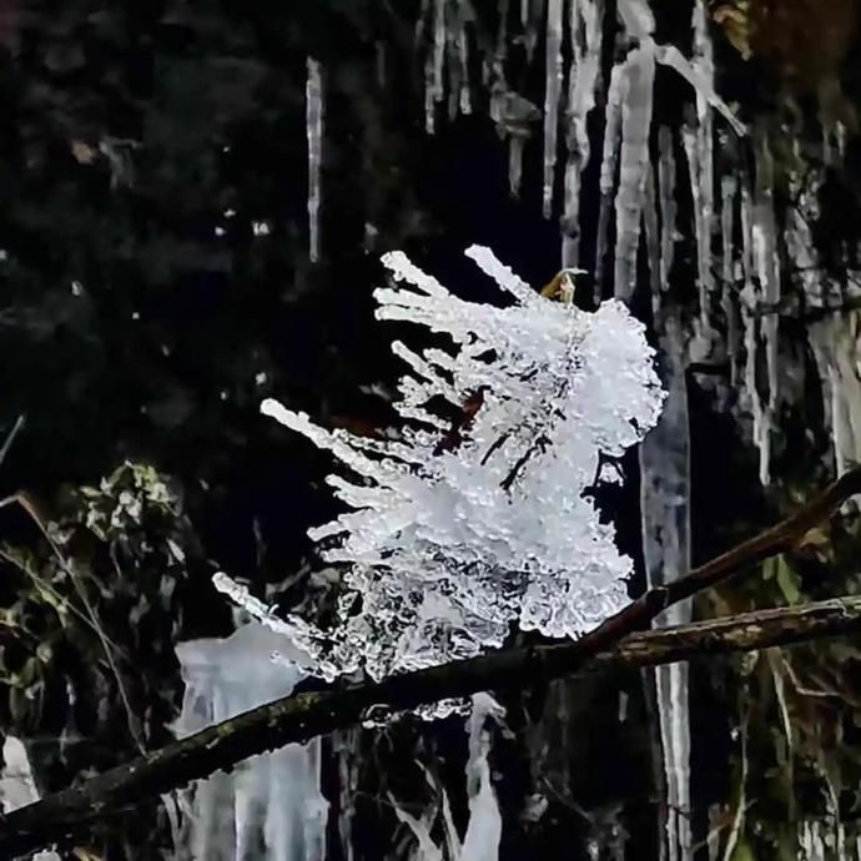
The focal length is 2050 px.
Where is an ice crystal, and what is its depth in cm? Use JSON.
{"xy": [479, 478], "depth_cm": 118.2}
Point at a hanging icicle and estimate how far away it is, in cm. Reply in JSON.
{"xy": [766, 288], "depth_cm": 129.0}
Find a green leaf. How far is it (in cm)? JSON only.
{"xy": [788, 580], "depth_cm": 123.2}
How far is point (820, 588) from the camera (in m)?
1.251
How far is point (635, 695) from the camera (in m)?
1.247
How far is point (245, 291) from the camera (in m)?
1.250
